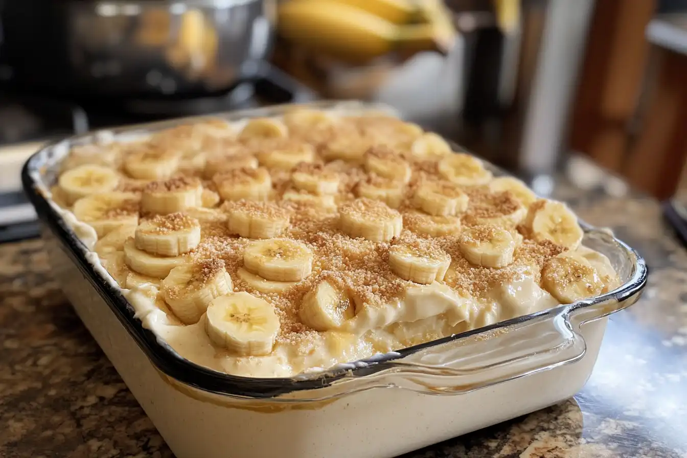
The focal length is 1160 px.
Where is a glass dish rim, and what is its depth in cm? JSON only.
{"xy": [257, 384], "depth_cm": 47.5}
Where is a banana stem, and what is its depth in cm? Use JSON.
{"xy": [422, 39], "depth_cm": 100.0}
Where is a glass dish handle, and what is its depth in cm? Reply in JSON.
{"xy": [522, 336], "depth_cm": 51.7}
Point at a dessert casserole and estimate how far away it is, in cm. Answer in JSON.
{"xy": [319, 239], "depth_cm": 59.0}
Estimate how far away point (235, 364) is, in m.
0.503
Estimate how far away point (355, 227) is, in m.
0.593
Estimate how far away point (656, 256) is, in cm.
73.3
